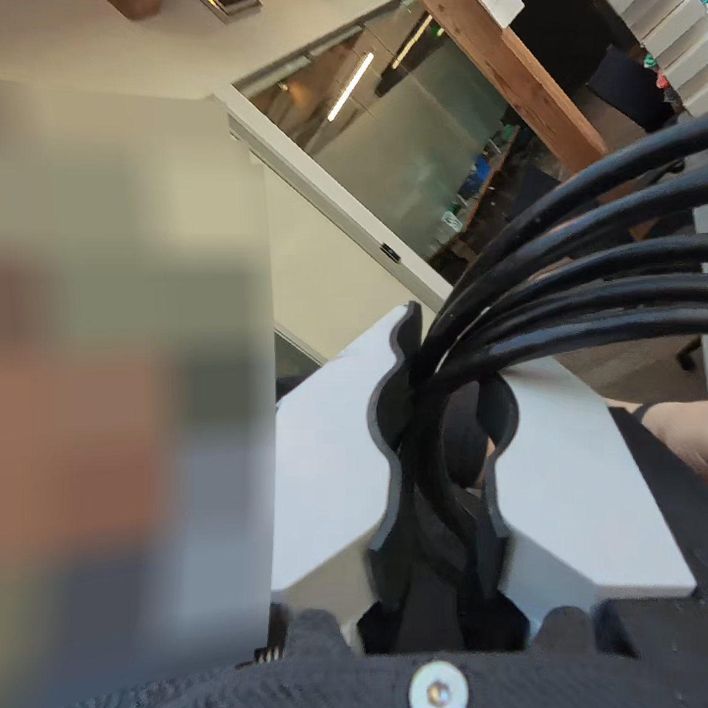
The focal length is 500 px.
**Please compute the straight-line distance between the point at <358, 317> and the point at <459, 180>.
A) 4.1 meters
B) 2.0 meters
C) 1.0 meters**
B

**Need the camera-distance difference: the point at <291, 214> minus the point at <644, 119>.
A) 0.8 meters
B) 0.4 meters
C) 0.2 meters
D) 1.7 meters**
A

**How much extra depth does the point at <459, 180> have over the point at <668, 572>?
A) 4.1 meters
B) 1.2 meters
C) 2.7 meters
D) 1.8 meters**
A

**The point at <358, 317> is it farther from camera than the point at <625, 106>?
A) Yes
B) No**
A

